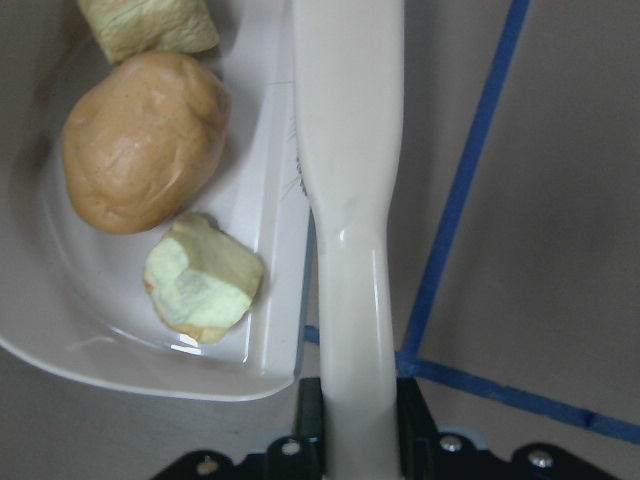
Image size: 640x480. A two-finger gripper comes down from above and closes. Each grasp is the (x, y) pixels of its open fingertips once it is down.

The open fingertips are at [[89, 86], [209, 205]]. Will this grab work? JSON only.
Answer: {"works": true}

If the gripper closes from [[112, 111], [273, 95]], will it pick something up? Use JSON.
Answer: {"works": false, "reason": "finger_hits_object"}

